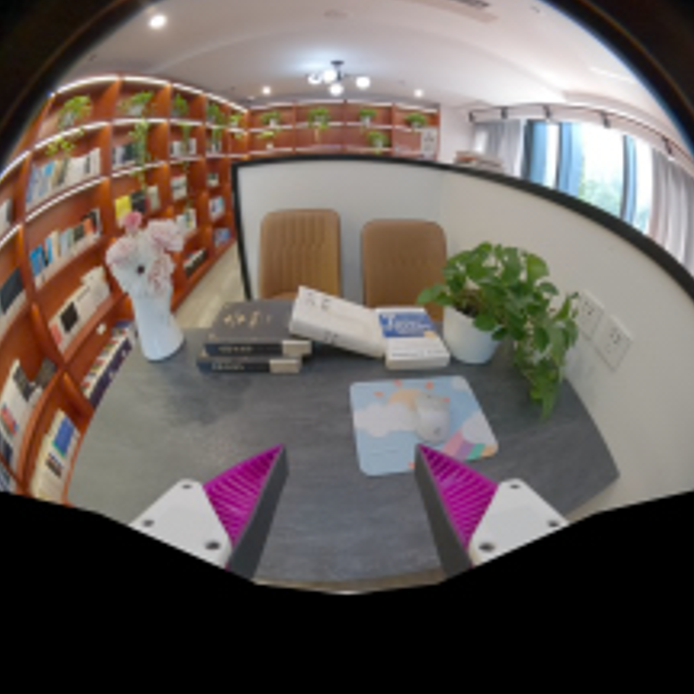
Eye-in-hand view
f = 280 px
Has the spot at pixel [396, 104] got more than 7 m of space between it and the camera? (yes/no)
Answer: No.
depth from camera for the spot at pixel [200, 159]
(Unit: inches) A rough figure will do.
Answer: Approx. 87 in.
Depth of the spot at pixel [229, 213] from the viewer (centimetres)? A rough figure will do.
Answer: Approx. 355 cm.
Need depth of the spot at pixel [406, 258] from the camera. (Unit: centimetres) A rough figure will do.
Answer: Approx. 116 cm.
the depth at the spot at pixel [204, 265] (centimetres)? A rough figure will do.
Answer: Approx. 281 cm.
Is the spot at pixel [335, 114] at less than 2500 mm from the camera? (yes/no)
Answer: No.
